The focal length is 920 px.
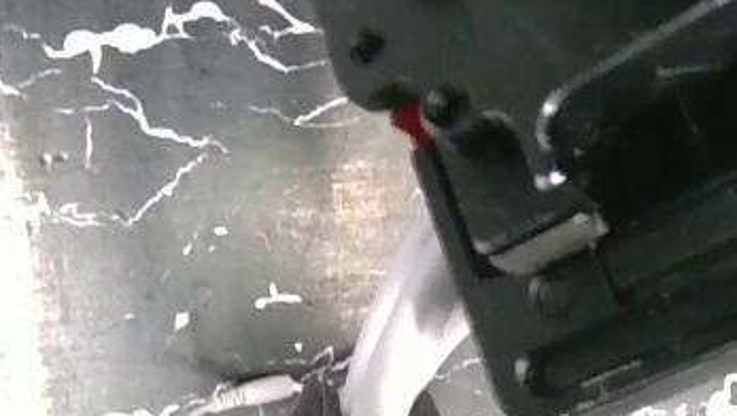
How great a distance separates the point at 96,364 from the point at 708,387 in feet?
0.804

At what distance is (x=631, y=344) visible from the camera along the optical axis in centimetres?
7.8

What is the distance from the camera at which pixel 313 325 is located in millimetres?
339

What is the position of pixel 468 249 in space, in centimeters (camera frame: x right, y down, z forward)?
(0.9, 0.4, 8.6)

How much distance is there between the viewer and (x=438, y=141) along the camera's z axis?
0.082 meters

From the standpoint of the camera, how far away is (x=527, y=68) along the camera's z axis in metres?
0.070

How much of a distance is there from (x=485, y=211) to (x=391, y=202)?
26.1 centimetres

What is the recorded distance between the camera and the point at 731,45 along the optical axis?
0.068 m

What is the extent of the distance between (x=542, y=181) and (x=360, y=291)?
26.9 centimetres

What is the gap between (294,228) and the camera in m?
0.335

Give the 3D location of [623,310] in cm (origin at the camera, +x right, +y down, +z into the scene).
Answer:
(2.2, 0.9, 7.9)

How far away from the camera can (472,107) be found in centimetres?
7.6

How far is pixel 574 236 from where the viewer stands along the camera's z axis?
0.259ft

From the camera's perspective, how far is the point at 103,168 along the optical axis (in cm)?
32.0

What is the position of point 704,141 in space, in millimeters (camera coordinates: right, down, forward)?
(29, -6, 79)

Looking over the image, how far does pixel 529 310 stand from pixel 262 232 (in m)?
0.255
